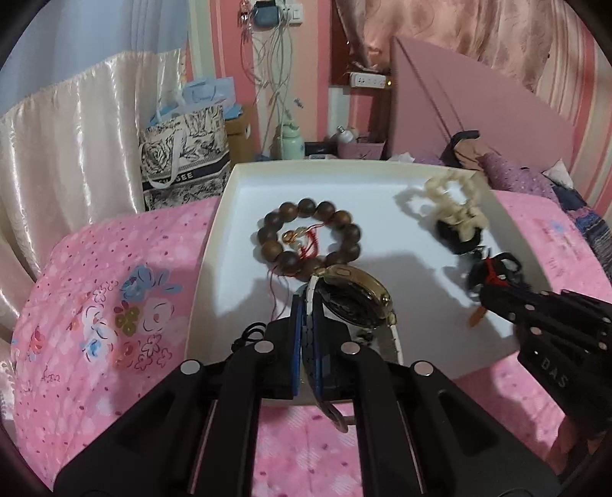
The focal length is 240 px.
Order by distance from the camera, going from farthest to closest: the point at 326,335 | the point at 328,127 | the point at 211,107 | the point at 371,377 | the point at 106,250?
the point at 328,127, the point at 211,107, the point at 106,250, the point at 326,335, the point at 371,377

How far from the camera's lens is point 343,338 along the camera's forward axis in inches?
3.29

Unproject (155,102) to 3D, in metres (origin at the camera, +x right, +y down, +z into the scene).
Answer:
(-0.507, -0.481, 0.574)

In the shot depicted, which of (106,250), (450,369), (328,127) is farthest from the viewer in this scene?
(328,127)

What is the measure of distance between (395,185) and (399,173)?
0.69 inches

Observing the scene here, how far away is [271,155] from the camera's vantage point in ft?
3.212

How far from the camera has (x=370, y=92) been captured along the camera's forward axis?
82.3 cm

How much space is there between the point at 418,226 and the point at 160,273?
265 millimetres

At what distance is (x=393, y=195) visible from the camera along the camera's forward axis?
0.883ft

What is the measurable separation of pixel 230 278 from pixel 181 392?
0.146 metres

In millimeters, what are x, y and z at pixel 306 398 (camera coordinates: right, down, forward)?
(1, 99, 129)

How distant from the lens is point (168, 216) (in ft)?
0.806

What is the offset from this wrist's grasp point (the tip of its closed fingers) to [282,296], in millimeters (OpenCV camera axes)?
(-18, 7, 53)

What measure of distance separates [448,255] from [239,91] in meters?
0.917

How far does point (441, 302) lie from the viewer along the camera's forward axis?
0.581 feet

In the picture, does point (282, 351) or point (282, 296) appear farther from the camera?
point (282, 296)

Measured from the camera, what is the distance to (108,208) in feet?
1.146

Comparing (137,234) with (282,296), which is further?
(137,234)

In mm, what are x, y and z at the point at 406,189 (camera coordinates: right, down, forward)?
(129, -69, 279)

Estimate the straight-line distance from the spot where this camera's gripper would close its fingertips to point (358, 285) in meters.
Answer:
0.034

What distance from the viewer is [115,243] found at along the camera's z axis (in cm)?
21.9

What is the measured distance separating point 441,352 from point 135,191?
532 millimetres

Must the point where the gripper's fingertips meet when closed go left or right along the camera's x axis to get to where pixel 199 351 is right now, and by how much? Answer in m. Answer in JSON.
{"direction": "left", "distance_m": 0.070}

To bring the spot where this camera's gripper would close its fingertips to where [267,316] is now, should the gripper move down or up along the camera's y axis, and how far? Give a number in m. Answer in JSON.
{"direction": "down", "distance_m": 0.020}

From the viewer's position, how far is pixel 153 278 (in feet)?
0.594

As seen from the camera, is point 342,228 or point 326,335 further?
point 342,228

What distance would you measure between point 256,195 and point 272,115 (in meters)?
0.757
